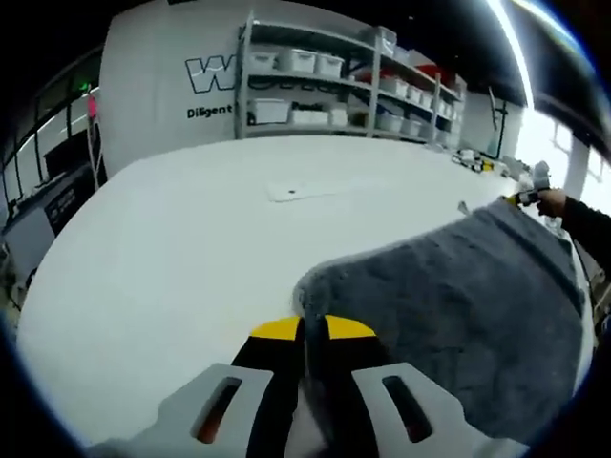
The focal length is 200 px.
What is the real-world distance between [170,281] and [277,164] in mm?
336

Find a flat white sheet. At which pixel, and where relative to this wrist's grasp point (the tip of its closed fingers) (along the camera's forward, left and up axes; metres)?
(295,191), offset (0.167, 0.017, 0.105)

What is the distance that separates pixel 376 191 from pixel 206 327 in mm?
300

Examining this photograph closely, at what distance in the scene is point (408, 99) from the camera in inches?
87.54

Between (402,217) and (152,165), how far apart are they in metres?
0.672

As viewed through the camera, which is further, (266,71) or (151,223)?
(266,71)

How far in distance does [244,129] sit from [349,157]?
1544 millimetres

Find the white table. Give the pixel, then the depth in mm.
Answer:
[192,239], 184 mm

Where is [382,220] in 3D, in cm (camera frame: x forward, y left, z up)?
(23.4, -8.9, 0.9)

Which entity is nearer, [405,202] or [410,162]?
[405,202]

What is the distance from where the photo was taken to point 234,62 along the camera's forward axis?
1.620 metres

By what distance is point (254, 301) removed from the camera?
0.130 metres

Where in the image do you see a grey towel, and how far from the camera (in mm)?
[450, 304], 114 mm

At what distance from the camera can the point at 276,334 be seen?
8.7cm

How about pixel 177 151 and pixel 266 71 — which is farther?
pixel 266 71

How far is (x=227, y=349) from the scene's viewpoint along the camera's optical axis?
0.318 ft

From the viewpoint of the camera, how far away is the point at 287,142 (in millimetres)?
669

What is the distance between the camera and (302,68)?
148.5 centimetres

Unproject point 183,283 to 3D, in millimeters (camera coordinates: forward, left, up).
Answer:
(134, 99, -44)

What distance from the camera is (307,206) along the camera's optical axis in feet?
0.832
